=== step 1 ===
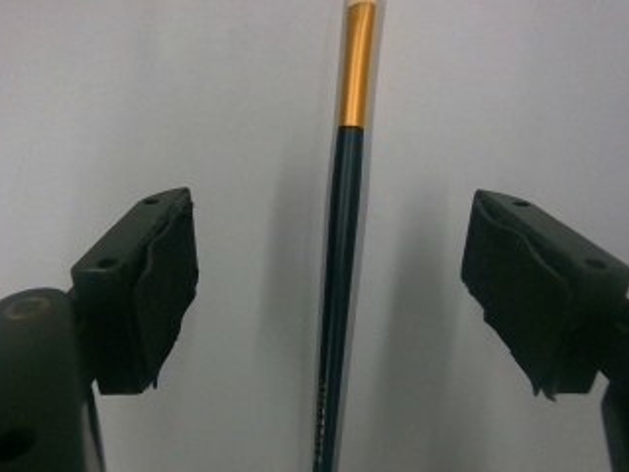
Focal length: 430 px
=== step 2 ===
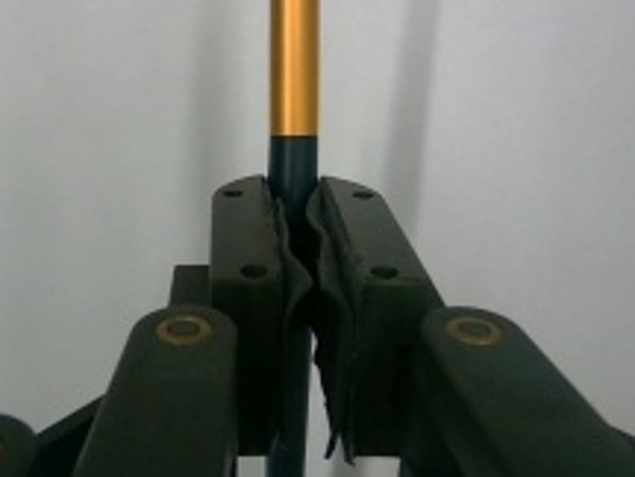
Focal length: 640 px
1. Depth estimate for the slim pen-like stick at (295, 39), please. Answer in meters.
0.105 meters
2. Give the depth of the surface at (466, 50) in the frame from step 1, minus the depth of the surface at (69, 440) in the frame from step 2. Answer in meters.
0.057 meters
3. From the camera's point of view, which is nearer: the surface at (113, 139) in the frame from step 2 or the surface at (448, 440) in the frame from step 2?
The surface at (448, 440) in the frame from step 2
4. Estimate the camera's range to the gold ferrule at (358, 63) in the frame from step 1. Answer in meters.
0.123 meters
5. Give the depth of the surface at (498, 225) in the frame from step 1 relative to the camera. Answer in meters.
0.090 meters
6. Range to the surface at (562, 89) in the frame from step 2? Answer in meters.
0.152 meters
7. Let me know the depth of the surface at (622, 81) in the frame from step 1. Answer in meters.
0.120 meters
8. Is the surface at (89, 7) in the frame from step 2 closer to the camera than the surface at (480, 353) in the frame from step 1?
Nope
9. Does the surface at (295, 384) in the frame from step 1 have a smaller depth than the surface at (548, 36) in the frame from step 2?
Yep
